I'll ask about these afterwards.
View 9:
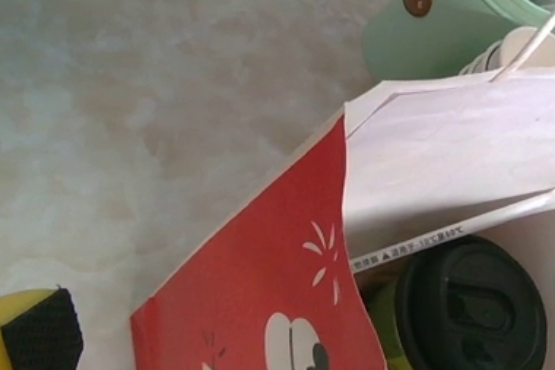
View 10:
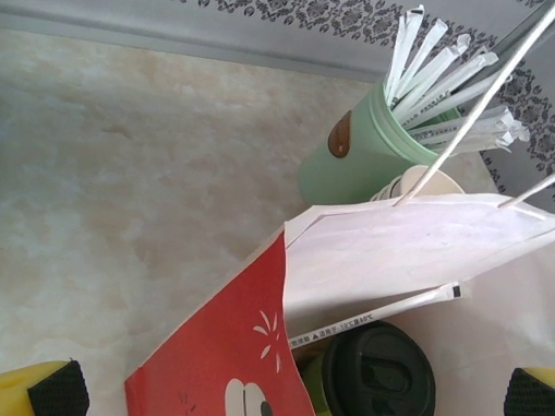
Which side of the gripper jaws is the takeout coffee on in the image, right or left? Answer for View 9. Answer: Right.
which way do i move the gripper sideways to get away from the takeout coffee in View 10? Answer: Left.
